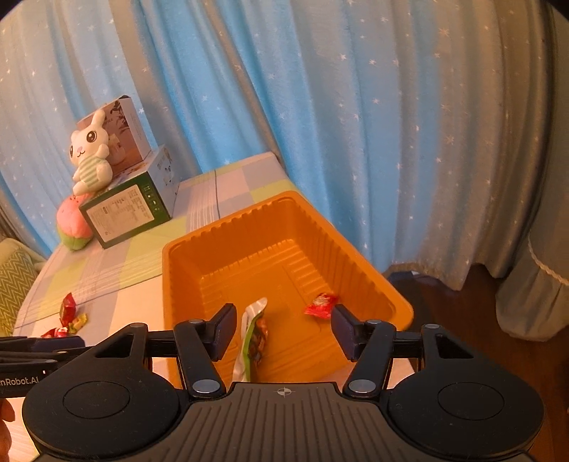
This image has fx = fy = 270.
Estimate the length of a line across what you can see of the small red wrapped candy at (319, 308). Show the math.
True span ≈ 3.0 cm
Edge pixels: (315, 317), (326, 293)
Apparent span = √((326 - 315)² + (317 - 293)²) = 26 px
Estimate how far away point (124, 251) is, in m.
0.52
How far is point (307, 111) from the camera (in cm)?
73.6
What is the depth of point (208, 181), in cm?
68.9
